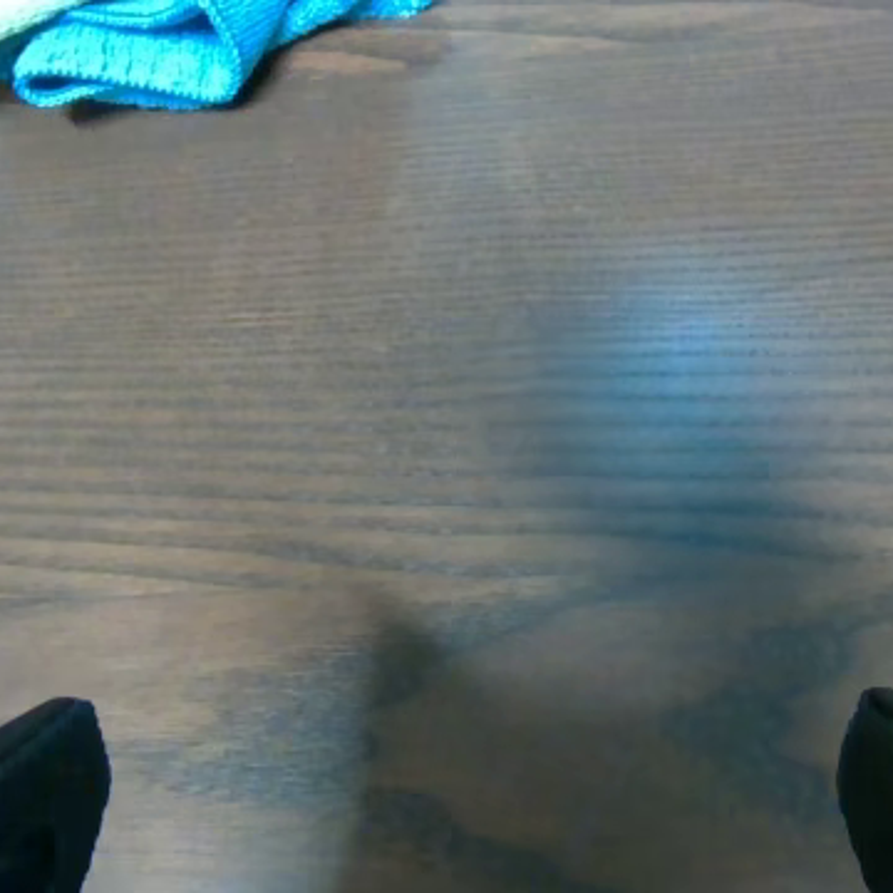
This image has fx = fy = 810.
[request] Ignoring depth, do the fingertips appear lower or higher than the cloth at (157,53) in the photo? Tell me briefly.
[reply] In the photo, the fingertips appear lower than the cloth at (157,53).
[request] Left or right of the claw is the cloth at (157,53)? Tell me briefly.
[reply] It's left for the cloth at (157,53).
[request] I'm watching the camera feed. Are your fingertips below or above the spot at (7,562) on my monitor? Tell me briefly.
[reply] In the frame, the fingertips are below the spot at (7,562).
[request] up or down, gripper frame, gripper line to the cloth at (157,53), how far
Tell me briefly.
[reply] Offset is 7.3 centimeters up.
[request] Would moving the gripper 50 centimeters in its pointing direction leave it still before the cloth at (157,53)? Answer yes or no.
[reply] No.
